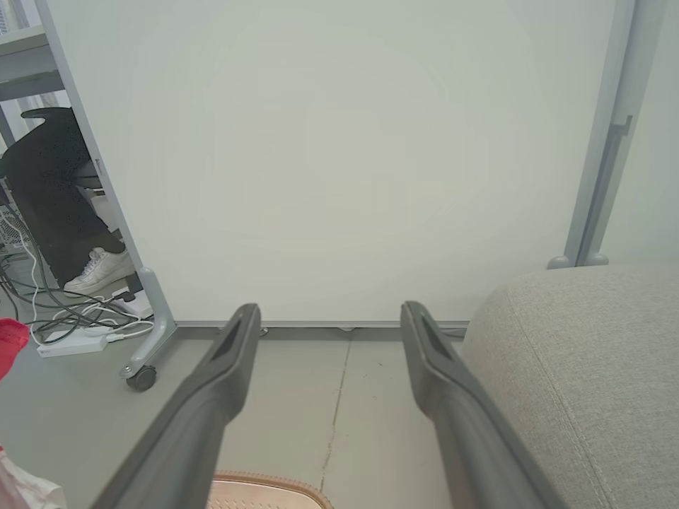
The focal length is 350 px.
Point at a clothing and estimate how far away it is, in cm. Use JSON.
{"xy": [44, 158], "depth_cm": 121.3}
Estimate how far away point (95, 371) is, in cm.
94.2
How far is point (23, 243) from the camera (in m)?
1.293
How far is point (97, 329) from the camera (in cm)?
107.9
